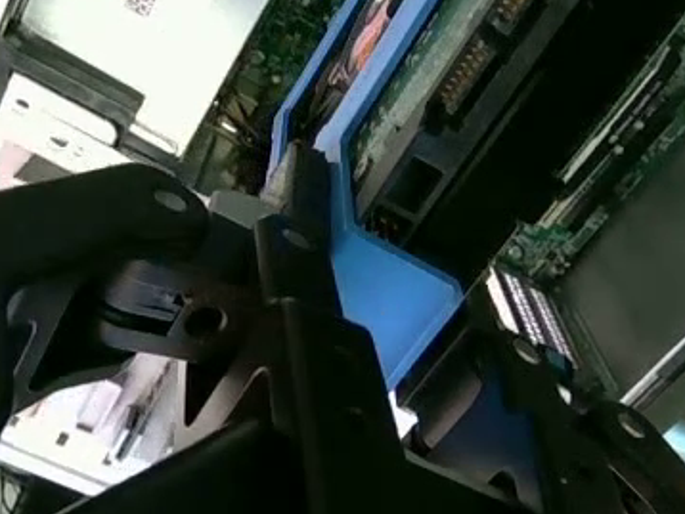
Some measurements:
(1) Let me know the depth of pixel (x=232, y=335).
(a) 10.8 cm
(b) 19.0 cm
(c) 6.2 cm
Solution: (a) 10.8 cm
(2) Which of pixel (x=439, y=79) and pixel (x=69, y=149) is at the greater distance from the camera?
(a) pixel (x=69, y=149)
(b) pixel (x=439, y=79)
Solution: (a) pixel (x=69, y=149)
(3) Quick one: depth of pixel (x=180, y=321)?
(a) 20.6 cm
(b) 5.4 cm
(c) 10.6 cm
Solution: (c) 10.6 cm
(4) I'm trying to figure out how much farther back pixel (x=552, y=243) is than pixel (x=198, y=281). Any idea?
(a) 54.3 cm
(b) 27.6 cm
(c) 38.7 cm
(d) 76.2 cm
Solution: (c) 38.7 cm
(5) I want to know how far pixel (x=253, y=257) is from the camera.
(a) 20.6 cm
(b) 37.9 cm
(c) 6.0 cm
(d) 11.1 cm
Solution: (d) 11.1 cm
